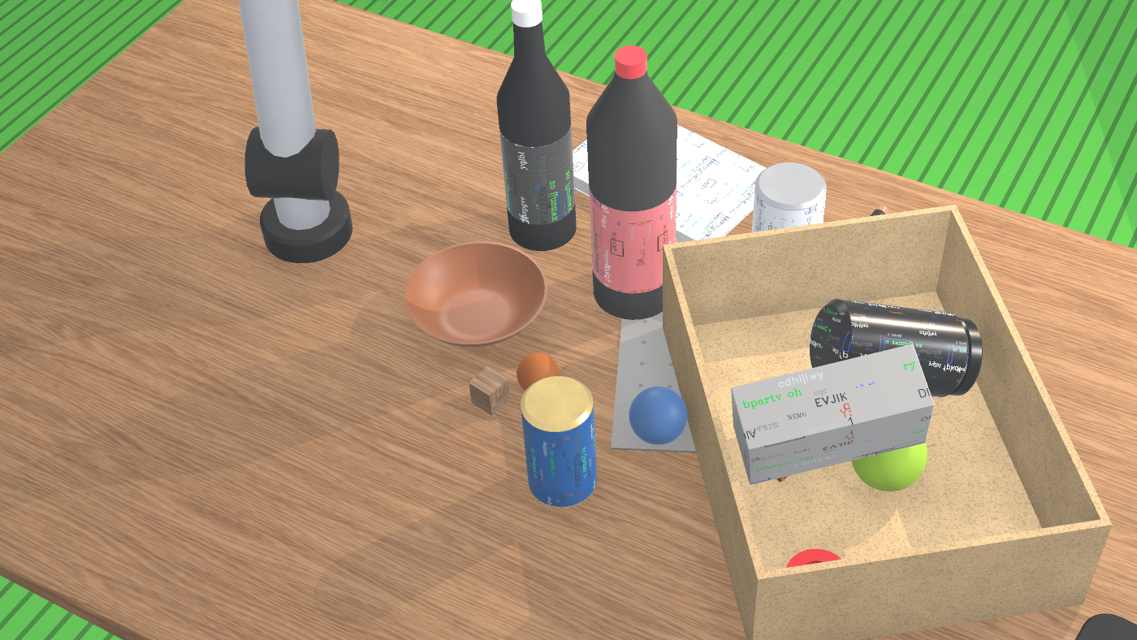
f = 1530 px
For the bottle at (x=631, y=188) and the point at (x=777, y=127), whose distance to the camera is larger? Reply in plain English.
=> Looks like the point at (x=777, y=127).
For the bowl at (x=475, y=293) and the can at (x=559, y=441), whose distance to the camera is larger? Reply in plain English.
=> Looks like the bowl.
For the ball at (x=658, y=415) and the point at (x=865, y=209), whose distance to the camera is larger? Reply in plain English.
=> Looks like the point at (x=865, y=209).
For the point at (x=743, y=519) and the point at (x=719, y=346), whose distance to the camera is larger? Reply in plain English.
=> Looks like the point at (x=719, y=346).
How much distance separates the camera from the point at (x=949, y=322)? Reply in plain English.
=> Depth: 1.4 metres.
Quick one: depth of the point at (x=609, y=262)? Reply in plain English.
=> It's 1.6 metres away.
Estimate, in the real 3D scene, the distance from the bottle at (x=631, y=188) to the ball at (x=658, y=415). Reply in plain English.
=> Estimated: 0.2 metres.
